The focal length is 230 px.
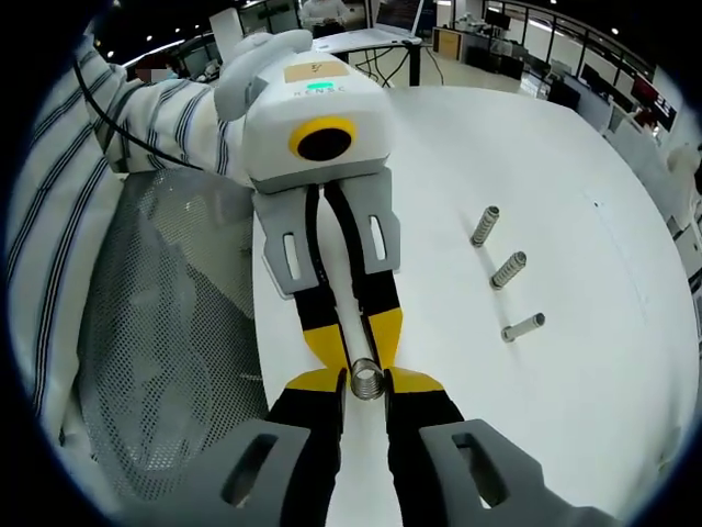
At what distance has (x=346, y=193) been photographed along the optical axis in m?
0.130

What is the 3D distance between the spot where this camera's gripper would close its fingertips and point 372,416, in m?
0.084

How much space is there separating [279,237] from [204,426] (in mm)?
191

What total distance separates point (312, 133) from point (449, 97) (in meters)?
0.573

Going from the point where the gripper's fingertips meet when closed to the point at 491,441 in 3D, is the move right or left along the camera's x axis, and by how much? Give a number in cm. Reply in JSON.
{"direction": "right", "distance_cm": 3.3}

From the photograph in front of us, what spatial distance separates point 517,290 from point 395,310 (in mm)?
172

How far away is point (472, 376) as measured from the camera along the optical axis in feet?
0.593

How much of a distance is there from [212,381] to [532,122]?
2.627ft

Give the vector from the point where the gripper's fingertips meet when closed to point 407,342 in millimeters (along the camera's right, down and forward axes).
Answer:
(40, 5, 78)

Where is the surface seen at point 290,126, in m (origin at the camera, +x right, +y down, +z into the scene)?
(-0.025, -0.051, 0.071)

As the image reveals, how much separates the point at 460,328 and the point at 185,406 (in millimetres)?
270

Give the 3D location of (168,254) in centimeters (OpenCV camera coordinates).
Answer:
(-21.1, -1.6, 19.2)

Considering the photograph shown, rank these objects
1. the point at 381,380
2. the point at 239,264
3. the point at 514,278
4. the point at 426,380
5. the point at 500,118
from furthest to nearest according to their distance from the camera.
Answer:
1. the point at 500,118
2. the point at 239,264
3. the point at 514,278
4. the point at 381,380
5. the point at 426,380

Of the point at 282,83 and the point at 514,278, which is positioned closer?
the point at 282,83

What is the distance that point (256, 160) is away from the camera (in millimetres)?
87

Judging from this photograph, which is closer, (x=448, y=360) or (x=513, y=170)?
(x=448, y=360)

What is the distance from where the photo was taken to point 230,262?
264 millimetres

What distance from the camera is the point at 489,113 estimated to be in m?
0.393

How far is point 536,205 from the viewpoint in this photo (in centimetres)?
26.2

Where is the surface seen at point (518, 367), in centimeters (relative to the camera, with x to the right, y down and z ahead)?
(15.7, 9.8, 17.6)

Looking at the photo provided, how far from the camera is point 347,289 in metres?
0.232

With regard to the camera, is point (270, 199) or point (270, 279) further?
point (270, 279)

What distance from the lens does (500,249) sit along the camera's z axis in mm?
235

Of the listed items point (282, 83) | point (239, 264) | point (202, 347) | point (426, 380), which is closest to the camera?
point (282, 83)

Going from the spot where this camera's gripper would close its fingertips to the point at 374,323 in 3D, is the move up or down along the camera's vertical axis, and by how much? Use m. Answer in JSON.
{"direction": "up", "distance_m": 0.031}

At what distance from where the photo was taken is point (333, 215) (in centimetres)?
27.8

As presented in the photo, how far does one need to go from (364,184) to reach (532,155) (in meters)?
0.415
